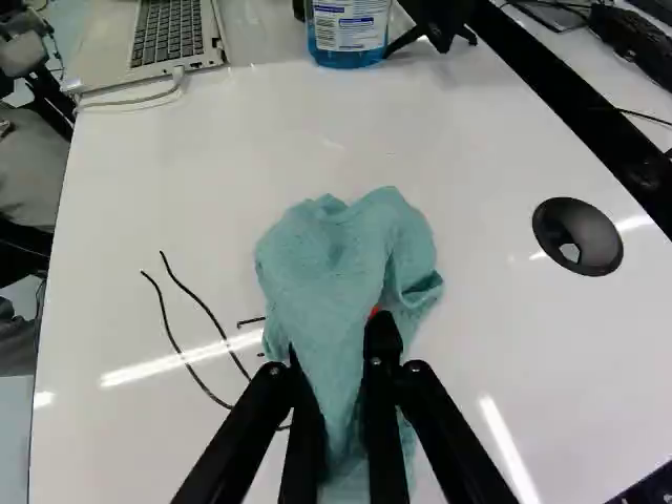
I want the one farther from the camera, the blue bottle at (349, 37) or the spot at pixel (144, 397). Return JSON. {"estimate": "blue bottle at (349, 37)"}
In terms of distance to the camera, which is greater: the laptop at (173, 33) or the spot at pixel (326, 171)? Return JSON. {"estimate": "laptop at (173, 33)"}
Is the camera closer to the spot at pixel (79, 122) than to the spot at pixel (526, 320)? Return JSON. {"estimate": false}
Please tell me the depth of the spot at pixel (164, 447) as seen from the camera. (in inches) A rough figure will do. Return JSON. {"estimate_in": 7}
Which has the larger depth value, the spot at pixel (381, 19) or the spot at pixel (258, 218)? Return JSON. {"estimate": "spot at pixel (381, 19)"}
